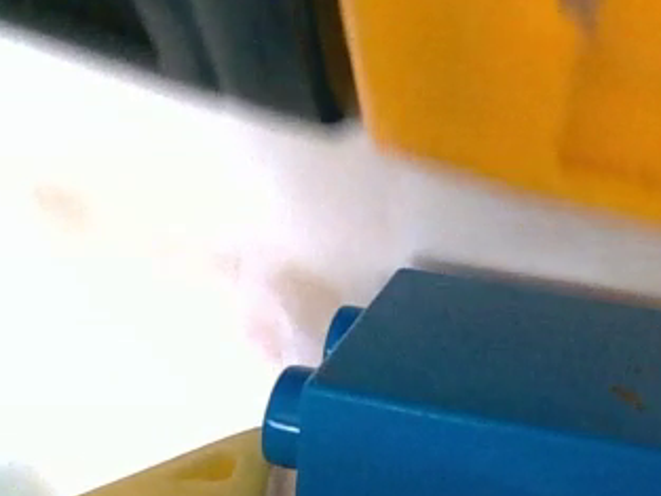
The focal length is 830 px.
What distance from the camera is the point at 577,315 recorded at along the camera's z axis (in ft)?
0.287

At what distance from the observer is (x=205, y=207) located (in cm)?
11.0

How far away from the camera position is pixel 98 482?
0.420 feet

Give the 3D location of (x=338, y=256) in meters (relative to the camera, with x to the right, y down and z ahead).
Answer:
(0.001, 0.001, 0.106)

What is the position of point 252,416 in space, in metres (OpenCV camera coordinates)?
(-0.010, 0.022, 0.117)

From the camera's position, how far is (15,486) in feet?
0.436

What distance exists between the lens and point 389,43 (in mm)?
51

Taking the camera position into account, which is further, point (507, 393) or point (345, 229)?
point (345, 229)

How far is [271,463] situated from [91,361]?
50 mm

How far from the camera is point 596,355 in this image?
78mm

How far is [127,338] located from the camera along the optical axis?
0.119 meters

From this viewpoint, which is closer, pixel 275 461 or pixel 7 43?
pixel 275 461

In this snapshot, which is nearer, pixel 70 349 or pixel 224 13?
pixel 224 13

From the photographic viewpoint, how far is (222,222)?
0.361 feet

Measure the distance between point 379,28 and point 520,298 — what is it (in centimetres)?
5.0

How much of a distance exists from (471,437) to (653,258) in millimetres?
40

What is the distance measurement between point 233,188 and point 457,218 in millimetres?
29

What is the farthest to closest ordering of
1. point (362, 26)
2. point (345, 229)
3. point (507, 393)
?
point (345, 229) → point (507, 393) → point (362, 26)

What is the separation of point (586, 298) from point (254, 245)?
4.2 cm

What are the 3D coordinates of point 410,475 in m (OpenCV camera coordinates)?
(0.007, 0.018, 0.070)

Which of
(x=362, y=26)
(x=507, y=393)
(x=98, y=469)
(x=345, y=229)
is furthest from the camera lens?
(x=98, y=469)

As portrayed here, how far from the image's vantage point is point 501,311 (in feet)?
0.291
